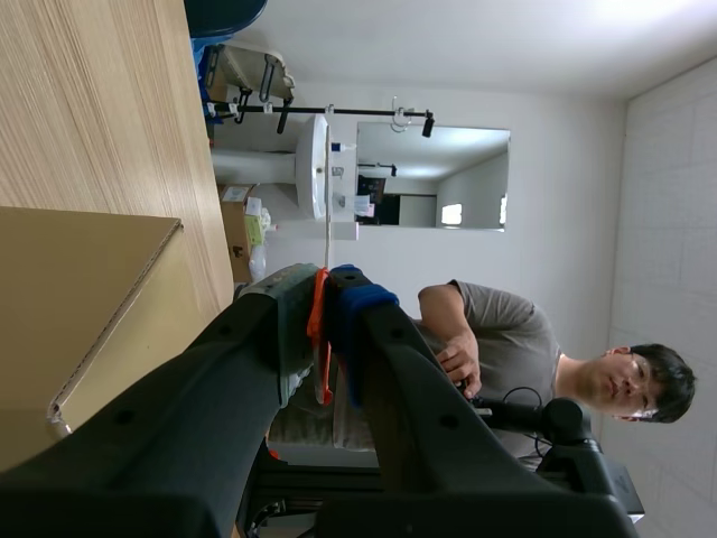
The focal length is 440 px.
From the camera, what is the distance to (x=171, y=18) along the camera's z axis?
0.399 meters

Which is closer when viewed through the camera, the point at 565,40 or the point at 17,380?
the point at 17,380

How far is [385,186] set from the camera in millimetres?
2628

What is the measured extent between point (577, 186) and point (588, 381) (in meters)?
1.766

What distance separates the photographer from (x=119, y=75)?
1.040 ft

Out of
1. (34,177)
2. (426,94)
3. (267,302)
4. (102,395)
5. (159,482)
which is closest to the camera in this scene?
(159,482)

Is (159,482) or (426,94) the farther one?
(426,94)

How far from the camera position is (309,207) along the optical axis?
2272mm

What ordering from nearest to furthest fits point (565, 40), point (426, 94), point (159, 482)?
point (159, 482) → point (565, 40) → point (426, 94)

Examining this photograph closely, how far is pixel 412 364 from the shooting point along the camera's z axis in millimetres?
79

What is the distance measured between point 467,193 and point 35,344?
8.662 ft

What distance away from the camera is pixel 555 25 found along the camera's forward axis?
5.588 feet

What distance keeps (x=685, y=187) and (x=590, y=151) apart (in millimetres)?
574

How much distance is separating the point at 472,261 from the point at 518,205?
1.351 ft

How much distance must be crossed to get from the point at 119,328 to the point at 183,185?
33.8 centimetres

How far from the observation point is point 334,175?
2.461 metres

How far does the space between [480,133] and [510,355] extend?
5.656ft

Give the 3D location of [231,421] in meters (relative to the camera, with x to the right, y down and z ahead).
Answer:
(-0.025, 0.029, 0.082)

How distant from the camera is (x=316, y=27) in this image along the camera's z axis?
70.86 inches

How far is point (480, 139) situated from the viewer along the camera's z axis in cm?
248.4

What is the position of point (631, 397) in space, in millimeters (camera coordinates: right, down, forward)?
(598, 295, 973)

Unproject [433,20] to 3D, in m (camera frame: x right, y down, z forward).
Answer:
(0.268, -0.971, 1.718)

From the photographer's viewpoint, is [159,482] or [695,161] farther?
[695,161]
